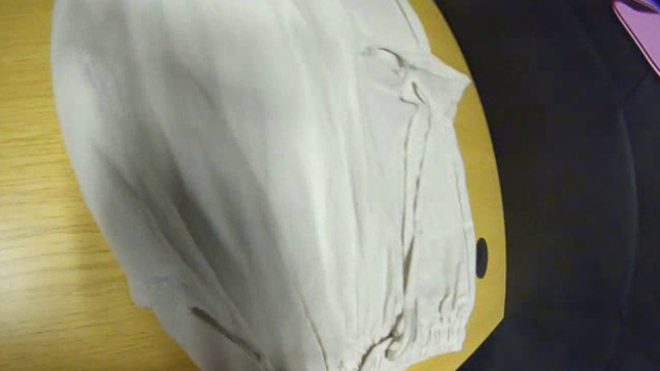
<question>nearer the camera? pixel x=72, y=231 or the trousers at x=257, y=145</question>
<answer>Pixel x=72, y=231.</answer>
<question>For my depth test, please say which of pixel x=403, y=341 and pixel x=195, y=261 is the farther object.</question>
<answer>Pixel x=403, y=341.</answer>
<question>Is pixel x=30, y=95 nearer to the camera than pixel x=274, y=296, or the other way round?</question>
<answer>Pixel x=30, y=95.</answer>
